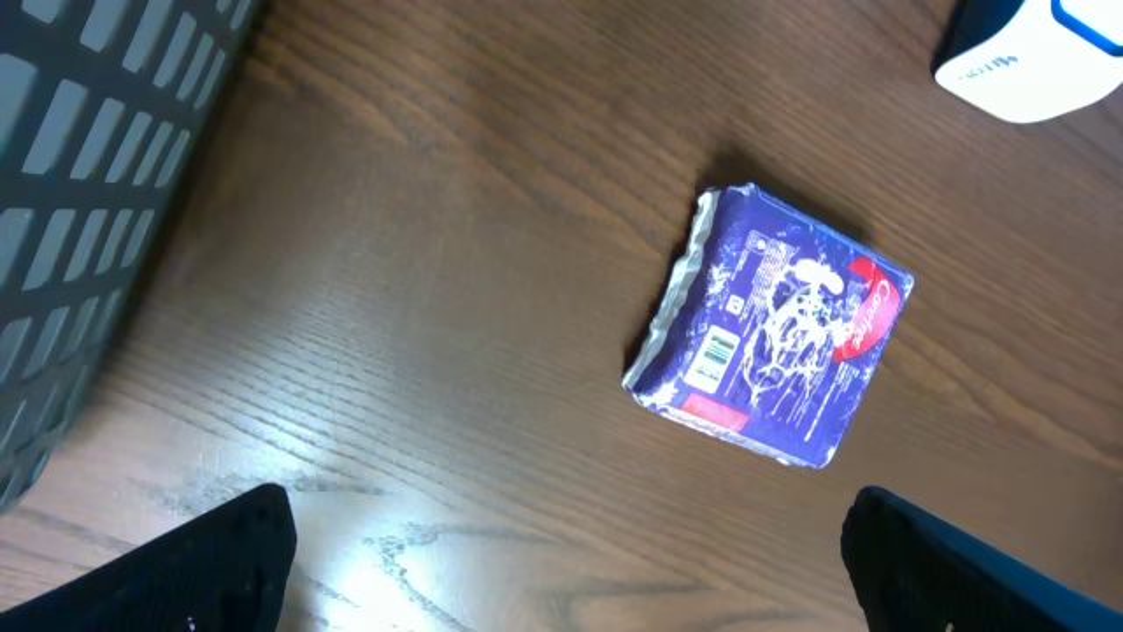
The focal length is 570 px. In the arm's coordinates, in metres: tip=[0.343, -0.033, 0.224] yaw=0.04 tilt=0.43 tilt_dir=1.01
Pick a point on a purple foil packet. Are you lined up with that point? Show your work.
Purple foil packet: pixel (781, 306)
Going straight down, the gripper lands at: (458, 334)
Offset right in the image ≈ 0.164 m
Offset up in the image ≈ 0.019 m
Image right, in the arm's axes = (cos(yaw), sin(yaw)) = (cos(0.04), sin(0.04)) = (0.999, 0.040)
Image up, in the arm's axes = (-sin(yaw), cos(yaw)) = (-0.040, 0.999)
Move = offset right × image right + offset up × image up = 0.164 × (0.999, 0.040) + 0.019 × (-0.040, 0.999) = (0.163, 0.026) m
Target = tip + move = (0.343, -0.033) + (0.163, 0.026) = (0.506, -0.007) m
Length of the move = √(0.163² + 0.026²) = 0.165 m
Lined up (within 0.02 m)? 0.165 ≥ 0.02, so no
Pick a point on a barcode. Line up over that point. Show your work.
Barcode: pixel (711, 362)
Going straight down, the gripper lands at: (458, 334)
Offset right in the image ≈ 0.126 m
Offset up in the image ≈ -0.010 m
Image right, in the arm's axes = (cos(yaw), sin(yaw)) = (cos(0.04), sin(0.04)) = (0.999, 0.040)
Image up, in the arm's axes = (-sin(yaw), cos(yaw)) = (-0.040, 0.999)
Move = offset right × image right + offset up × image up = 0.126 × (0.999, 0.040) + (-0.010) × (-0.040, 0.999) = (0.126, -0.005) m
Target = tip + move = (0.343, -0.033) + (0.126, -0.005) = (0.469, -0.038) m
Length of the move = √(0.126² + (-0.005)²) = 0.126 m
Lined up before moving (within 0.02 m)? 0.126 ≥ 0.02, so no
